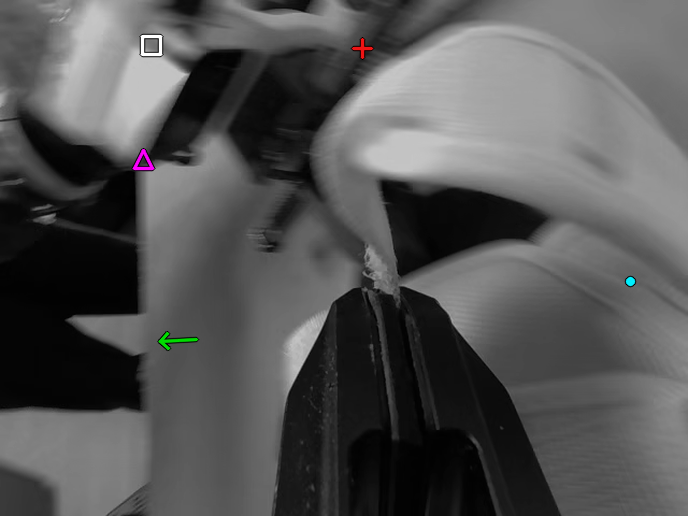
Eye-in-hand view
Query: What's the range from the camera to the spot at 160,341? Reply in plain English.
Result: Relative to the camera, the spot at 160,341 sits at a depth of 26.0 centimeters.
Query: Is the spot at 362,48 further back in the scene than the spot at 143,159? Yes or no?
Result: Yes
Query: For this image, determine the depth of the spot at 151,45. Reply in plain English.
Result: From the look of it, the spot at 151,45 is 10.4 centimeters from the camera.
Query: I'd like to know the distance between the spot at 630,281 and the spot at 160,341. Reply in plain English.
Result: The distance from the spot at 630,281 to the spot at 160,341 is 24.8 centimeters.
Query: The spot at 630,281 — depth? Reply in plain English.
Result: From the viewpoint of this photo, the spot at 630,281 is 10.1 centimeters away.
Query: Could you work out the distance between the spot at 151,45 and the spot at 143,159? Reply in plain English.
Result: The segment joining the spot at 151,45 and the spot at 143,159 has a length of 2.9 centimeters.
